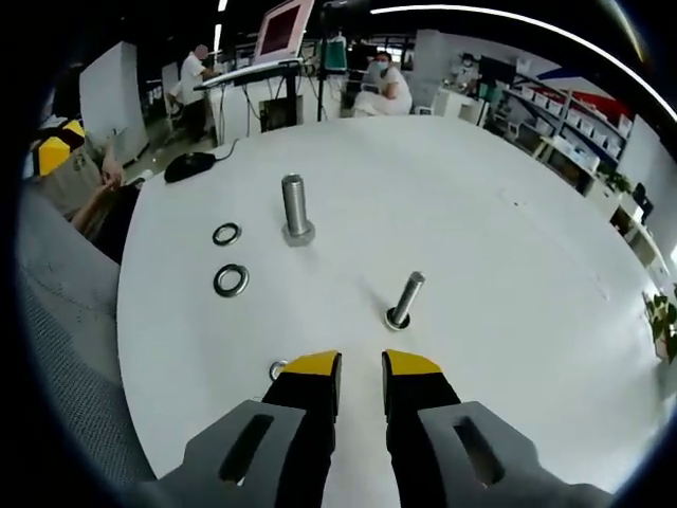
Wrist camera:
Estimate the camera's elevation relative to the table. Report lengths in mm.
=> 159 mm
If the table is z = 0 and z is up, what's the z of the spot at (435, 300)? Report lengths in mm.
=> 0 mm
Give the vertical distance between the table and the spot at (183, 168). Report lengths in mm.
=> 19 mm
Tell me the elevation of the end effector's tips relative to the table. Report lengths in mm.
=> 28 mm
